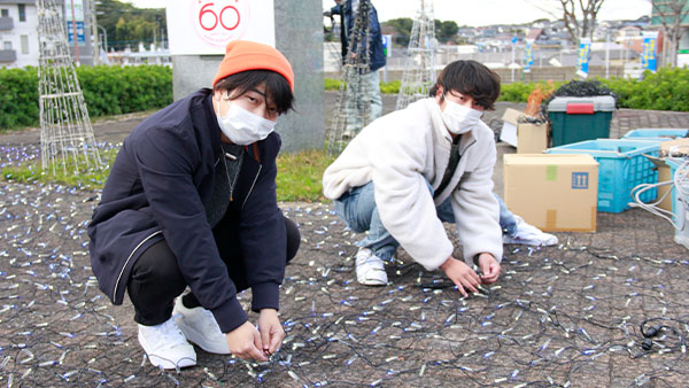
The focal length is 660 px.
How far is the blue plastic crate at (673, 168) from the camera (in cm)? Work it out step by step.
Edge pixels: (674, 157), (674, 213)
Actual size ≈ 32.1 cm
Apparent size = 213 - 157 = 56 px
Depth = focal length × actual size / apparent size = 660 × 32.1 / 56 = 378.3 cm
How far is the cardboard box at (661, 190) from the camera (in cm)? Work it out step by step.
Edge pixels: (659, 157), (664, 209)
Actual size ≈ 35.4 cm
Apparent size = √((664 - 659)² + (209 - 157)²) = 52 px
Depth = focal length × actual size / apparent size = 660 × 35.4 / 52 = 449.3 cm
